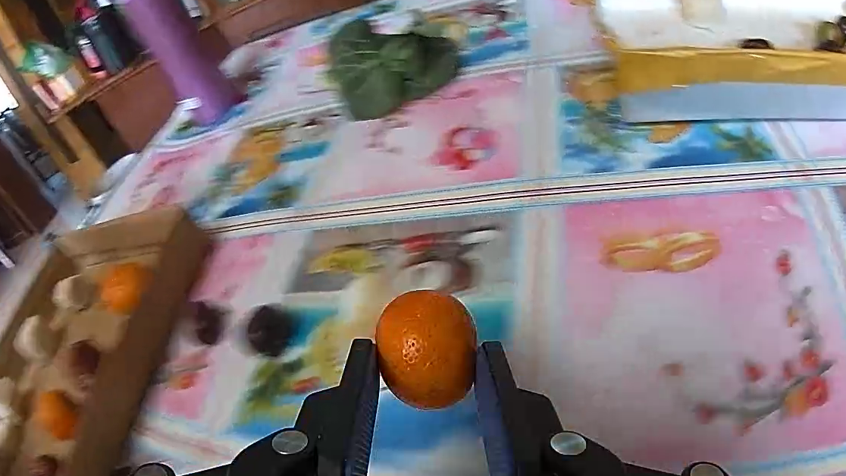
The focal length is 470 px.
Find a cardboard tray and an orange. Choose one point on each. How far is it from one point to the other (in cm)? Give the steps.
Cardboard tray: at (662, 83), depth: about 21.4 cm
Orange: at (426, 339), depth: about 11.6 cm
Offset across the image: about 16.5 cm
Depth offset = 21.4 - 11.6 = 9.8 cm
Distance = sqrt(offset across the image^2 + depth offset^2) = sqrt(16.5^2 + 9.8^2) = 19.2 cm
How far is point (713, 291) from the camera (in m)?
0.163
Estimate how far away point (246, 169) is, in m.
0.363
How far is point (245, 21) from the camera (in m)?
1.297
